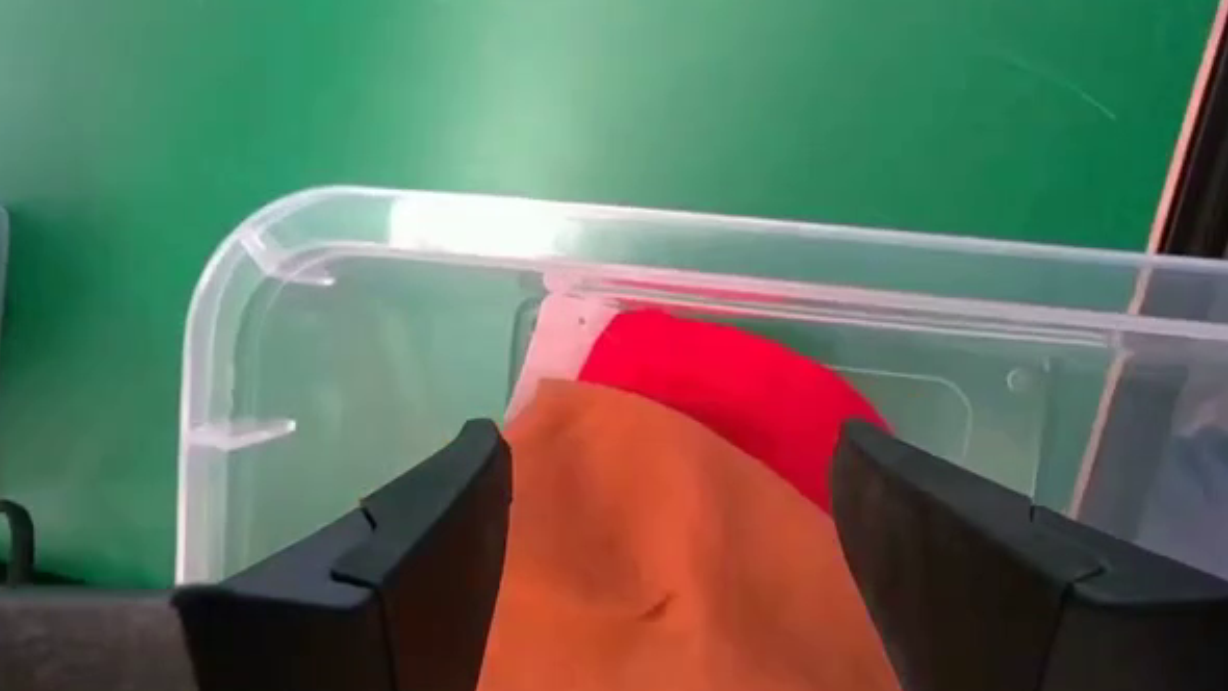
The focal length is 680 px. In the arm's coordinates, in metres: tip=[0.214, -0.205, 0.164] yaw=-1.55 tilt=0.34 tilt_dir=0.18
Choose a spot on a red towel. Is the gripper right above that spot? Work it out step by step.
Red towel: at (744, 381)
Where the gripper would land: (658, 387)
Offset right in the picture ≈ 0.029 m
Offset up in the picture ≈ 0.002 m
Picture right, in the arm's axes = (cos(yaw), sin(yaw)) = (cos(-1.55), sin(-1.55)) = (0.021, -1.000)
Picture up, in the arm's axes = (-sin(yaw), cos(yaw)) = (1.000, 0.021)
Move = offset right × picture right + offset up × picture up = 0.029 × (0.021, -1.000) + 0.002 × (1.000, 0.021) = (0.003, -0.029) m
Target = tip + move = (0.214, -0.205) + (0.003, -0.029) = (0.217, -0.234) m
Distance to move = √(0.003² + (-0.029)²) = 0.029 m
Lined up (within 0.02 m)? 0.029 ≥ 0.02, so no
